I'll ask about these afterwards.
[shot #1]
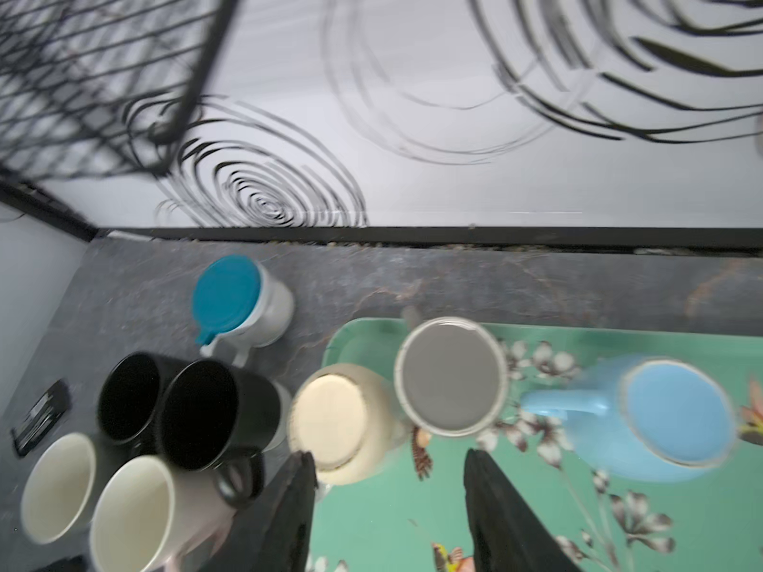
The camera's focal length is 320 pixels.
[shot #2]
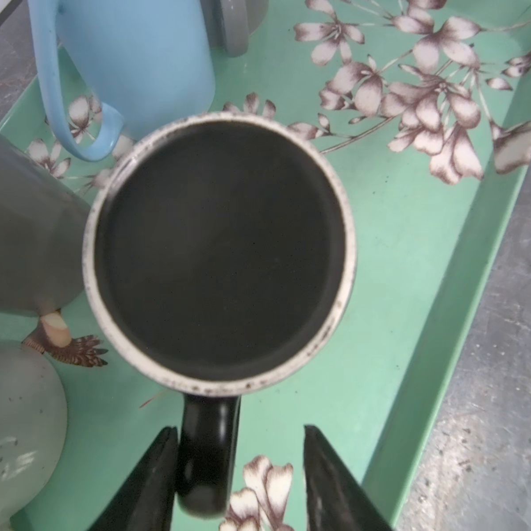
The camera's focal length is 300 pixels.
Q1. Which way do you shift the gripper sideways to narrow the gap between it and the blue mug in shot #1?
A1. right

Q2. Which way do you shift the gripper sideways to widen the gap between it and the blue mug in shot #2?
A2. right

